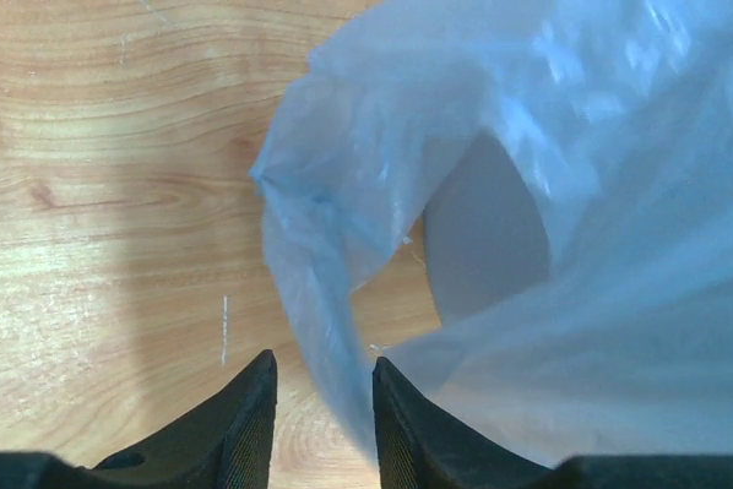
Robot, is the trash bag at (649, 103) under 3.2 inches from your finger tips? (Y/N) N
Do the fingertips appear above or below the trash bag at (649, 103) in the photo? below
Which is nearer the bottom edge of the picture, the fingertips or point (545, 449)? point (545, 449)
